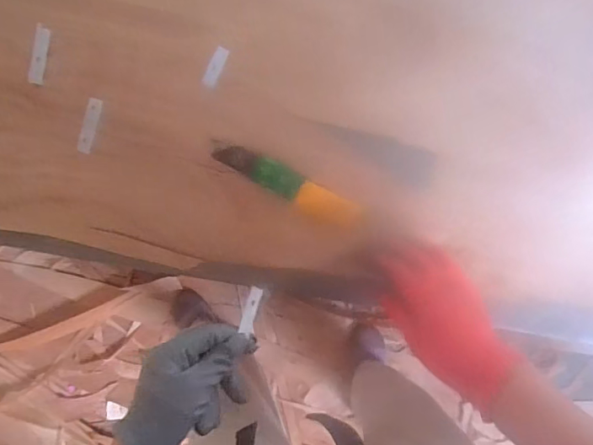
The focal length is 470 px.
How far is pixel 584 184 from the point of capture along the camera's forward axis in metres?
0.508

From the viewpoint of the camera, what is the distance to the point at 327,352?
48.22 inches

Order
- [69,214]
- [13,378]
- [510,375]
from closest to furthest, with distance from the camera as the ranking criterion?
1. [510,375]
2. [69,214]
3. [13,378]

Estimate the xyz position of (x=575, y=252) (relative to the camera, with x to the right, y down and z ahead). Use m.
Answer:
(0.299, 0.032, 0.506)

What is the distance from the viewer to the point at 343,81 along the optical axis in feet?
1.583

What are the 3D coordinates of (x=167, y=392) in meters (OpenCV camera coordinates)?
(-0.108, 0.142, 0.396)

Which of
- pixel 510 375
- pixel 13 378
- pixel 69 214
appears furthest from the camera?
pixel 13 378

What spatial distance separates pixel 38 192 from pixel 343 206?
0.299 metres

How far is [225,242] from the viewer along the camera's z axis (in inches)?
19.15

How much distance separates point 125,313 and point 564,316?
1002 millimetres

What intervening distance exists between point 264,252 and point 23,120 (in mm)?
266

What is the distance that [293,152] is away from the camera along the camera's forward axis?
48.5cm

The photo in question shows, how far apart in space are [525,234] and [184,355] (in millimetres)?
367

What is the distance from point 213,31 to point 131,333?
92.8cm

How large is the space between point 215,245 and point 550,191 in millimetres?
361

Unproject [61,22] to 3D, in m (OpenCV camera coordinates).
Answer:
(-0.232, -0.198, 0.469)

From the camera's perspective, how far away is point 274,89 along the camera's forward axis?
18.74 inches

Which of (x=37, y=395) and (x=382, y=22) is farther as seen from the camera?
(x=37, y=395)

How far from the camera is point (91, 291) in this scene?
3.898 ft

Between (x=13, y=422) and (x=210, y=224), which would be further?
(x=13, y=422)

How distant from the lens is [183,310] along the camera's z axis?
1220mm

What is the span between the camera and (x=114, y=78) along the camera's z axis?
0.465 m
